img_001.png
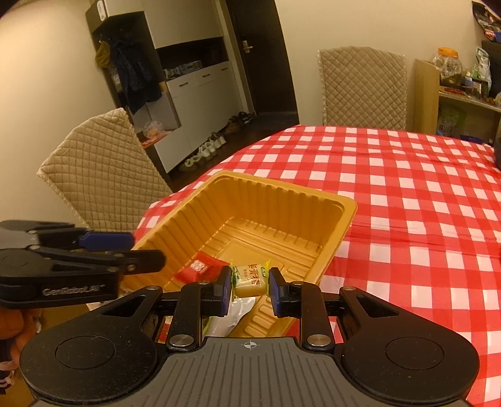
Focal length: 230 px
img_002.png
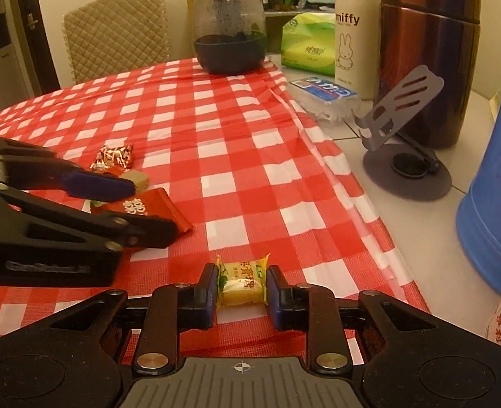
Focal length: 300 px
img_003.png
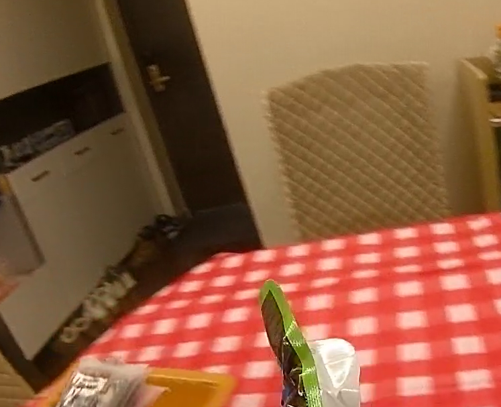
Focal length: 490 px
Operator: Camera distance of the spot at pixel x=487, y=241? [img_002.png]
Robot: ~6.3 inches
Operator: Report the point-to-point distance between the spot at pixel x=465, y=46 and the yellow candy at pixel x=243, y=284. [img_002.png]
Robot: ~11.5 inches
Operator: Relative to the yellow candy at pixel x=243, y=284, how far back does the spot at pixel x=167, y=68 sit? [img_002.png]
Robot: ~16.5 inches
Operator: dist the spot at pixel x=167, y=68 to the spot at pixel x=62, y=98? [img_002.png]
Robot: ~9.1 inches
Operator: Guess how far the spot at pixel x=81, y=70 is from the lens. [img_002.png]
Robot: ~40.1 inches
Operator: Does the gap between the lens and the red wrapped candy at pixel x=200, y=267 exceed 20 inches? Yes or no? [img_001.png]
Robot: no
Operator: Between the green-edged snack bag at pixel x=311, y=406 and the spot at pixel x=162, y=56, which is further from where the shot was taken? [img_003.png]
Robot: the spot at pixel x=162, y=56
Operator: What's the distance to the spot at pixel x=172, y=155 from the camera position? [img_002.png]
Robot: ~11.6 inches
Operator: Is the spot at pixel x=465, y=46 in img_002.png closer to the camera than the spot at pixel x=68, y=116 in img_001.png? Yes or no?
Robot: yes
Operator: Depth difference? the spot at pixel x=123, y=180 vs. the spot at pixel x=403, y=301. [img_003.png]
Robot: ~103.4 inches
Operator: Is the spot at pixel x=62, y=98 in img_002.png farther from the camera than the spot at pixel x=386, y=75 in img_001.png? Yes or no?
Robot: no
